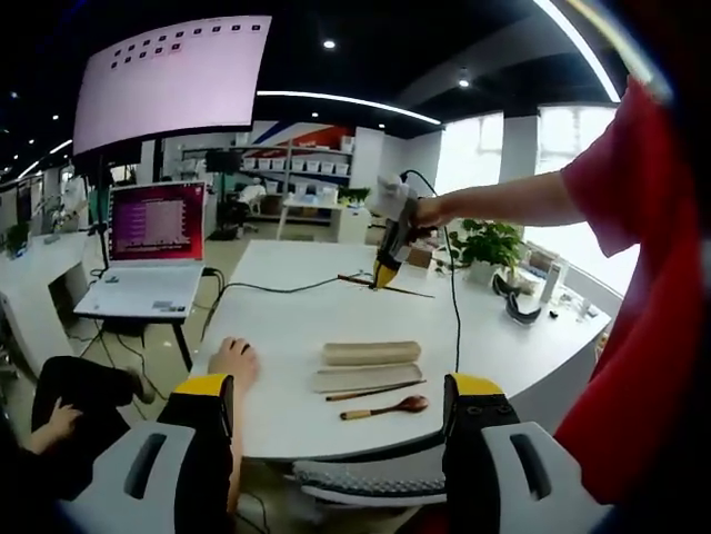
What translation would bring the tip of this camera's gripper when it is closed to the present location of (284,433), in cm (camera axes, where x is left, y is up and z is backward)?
(10.5, -21.9, -18.7)

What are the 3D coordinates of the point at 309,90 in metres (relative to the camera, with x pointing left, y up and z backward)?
(0.738, 3.293, -3.350)

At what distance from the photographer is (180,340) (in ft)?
2.337

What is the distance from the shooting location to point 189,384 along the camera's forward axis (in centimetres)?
7.9

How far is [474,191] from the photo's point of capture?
1.144ft

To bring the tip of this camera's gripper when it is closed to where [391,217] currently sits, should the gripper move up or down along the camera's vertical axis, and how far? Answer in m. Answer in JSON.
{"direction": "up", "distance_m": 0.135}

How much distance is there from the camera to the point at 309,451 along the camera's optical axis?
28.6cm

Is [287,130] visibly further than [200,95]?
Yes

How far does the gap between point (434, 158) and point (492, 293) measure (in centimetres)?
427.1

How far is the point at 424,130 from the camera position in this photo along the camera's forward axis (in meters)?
4.572

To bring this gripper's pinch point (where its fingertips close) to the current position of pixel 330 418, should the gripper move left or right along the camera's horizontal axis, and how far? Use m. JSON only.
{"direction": "left", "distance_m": 0.031}

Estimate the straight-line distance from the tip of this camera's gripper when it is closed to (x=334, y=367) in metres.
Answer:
0.393

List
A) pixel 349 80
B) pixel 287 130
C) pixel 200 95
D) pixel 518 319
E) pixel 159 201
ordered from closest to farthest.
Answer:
1. pixel 200 95
2. pixel 159 201
3. pixel 518 319
4. pixel 349 80
5. pixel 287 130

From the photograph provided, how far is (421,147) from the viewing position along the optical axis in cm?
481.2

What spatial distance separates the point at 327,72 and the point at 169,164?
3.920 meters

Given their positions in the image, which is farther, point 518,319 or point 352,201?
point 352,201

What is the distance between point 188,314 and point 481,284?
48.86 inches

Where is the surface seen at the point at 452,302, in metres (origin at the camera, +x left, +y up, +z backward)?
(-0.408, -0.125, -0.863)

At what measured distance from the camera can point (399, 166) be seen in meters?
5.581

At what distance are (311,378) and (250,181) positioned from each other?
505.3 cm

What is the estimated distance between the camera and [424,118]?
12.612 feet

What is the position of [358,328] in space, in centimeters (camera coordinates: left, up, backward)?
(-2.4, -16.0, -63.4)

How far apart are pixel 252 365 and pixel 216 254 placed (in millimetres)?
2989

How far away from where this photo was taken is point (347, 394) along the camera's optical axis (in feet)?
1.365

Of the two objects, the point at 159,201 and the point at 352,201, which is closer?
the point at 159,201

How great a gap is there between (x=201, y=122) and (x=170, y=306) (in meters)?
0.440

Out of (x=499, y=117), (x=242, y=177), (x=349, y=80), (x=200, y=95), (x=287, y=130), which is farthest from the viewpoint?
(x=287, y=130)
